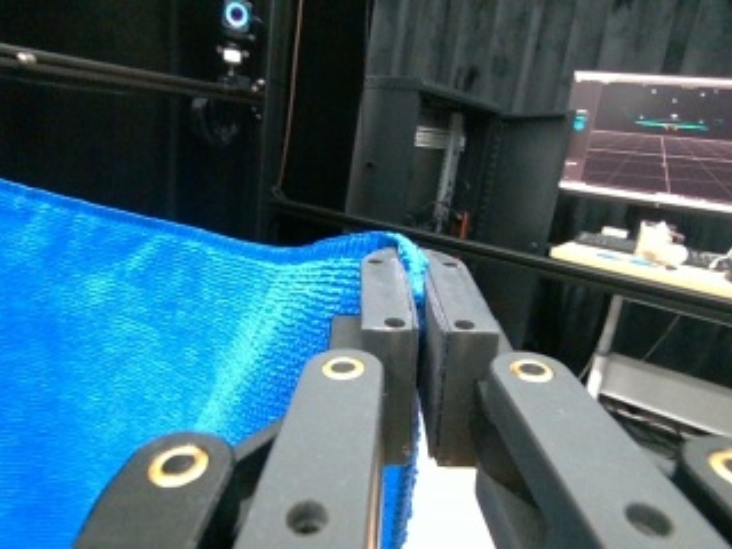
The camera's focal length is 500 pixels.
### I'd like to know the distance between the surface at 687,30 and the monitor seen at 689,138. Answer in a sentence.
Measured in 3D, the distance from the surface at 687,30 to the monitor seen at 689,138 is 0.6 m.

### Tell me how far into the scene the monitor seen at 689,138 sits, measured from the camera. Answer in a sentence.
The camera is separated from the monitor seen at 689,138 by 1.4 m.

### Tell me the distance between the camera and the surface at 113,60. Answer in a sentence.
The surface at 113,60 appears at a camera distance of 1.2 m.

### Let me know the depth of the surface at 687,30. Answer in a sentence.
From the viewpoint of this photo, the surface at 687,30 is 1.7 m away.

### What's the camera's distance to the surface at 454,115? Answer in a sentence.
The surface at 454,115 is at a depth of 2.0 m.

